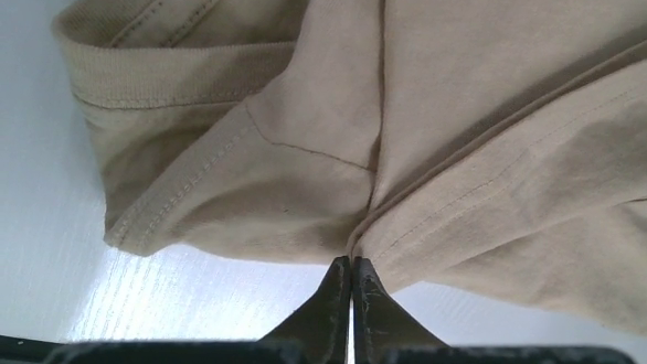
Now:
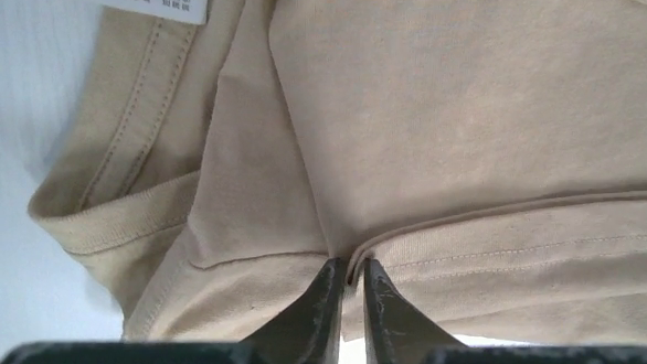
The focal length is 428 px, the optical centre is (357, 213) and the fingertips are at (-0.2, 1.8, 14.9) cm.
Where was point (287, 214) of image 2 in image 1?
[356, 113]
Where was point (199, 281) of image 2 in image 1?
[253, 161]
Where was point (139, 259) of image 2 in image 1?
[158, 135]
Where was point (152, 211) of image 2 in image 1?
[201, 76]
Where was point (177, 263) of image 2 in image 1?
[237, 131]
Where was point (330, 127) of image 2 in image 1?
[419, 30]
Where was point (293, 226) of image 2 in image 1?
[355, 129]
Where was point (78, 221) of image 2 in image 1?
[118, 59]
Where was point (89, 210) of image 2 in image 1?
[133, 50]
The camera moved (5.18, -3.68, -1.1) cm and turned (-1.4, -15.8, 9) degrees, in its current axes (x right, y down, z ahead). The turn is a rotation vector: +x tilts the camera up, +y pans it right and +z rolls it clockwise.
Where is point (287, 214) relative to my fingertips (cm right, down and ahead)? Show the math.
Match in image 1: (356, 113)
Lens distortion: small
With the camera's turn undone = (356, 113) rotated by (1.4, 15.8, -9) degrees = (459, 90)
Disparity in x = 459 − 287 = 172 px
Pixels from centre = 459 − 357 = 102 px
Depth = (focal length × move right − pixels from centre × move ahead) / disparity = (428 × 5.18 − 102 × (-1.1)) / 172 = (2217.04 − (-112.2)) / 172 = 2329.24 / 172 = 13.5 cm
Right of the camera = (x − centre x) × depth / focal length = (287 − 357) × 13.5 / 428 = -2.2 cm
Down from the camera = (y − centre y) × depth / focal length = (214 − 213) × 13.5 / 428 = 0.0 cm
Offset = (right, down, depth) − fingertips = (-2.2, 0.0, 13.5) − (-0.2, 1.8, 14.9) = (-2.0, -1.8, -1.4) cm
Between the fingers? no
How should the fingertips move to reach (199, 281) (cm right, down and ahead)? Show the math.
Match in image 1: (253, 161)
Lens distortion: small
With the camera's turn undone = (253, 161) rotated by (1.4, 15.8, -9) degrees = (365, 159)
Disparity in x = 365 − 199 = 166 px
Pixels from centre = 365 − 357 = 8 px
Depth = (focal length × move right − pixels from centre × move ahead) / disparity = (428 × 5.18 − 8 × (-1.1)) / 166 = (2217.04 − (-8.8)) / 166 = 2225.84 / 166 = 13.4 cm
Right of the camera = (x − centre x) × depth / focal length = (199 − 357) × 13.4 / 428 = -4.9 cm
Down from the camera = (y − centre y) × depth / focal length = (281 − 213) × 13.4 / 428 = 2.1 cm
Offset = (right, down, depth) − fingertips = (-4.9, 2.1, 13.4) − (-0.2, 1.8, 14.9) = (-4.7, 0.3, -1.5) cm
Between the fingers? maybe
